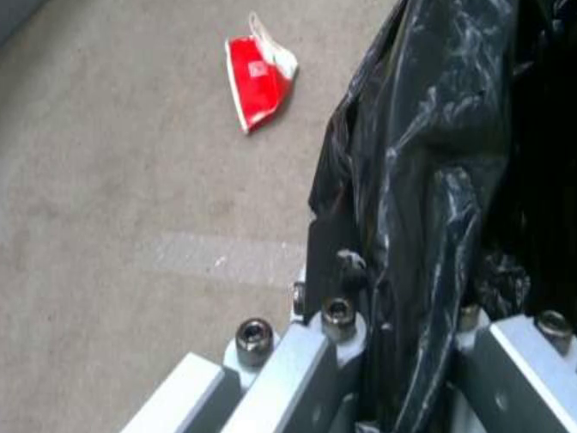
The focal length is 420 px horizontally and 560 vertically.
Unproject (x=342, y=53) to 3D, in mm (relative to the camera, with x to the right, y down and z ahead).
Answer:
(85, -192, 644)

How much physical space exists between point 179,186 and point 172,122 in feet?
0.311

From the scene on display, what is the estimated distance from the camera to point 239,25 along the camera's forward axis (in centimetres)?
70.9

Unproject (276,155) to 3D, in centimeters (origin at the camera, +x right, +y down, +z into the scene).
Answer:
(-1.5, -6.4, 58.2)

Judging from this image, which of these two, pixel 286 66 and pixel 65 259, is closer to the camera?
pixel 65 259

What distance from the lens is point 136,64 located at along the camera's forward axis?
0.700m

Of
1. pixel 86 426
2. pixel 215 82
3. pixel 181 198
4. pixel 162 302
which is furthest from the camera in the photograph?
pixel 215 82

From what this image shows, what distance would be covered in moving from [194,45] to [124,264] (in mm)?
310

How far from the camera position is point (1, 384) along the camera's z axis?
1.607 ft

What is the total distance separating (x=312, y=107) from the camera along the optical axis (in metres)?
0.608

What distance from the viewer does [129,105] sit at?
2.165 feet

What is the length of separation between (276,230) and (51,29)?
55.2 cm

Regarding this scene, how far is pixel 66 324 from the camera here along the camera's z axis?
20.29 inches

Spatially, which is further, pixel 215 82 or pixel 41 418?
pixel 215 82

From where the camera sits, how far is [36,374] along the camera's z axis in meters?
0.490

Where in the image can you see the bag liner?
[429, 142]

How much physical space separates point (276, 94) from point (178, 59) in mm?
192

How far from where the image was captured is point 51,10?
2.626ft
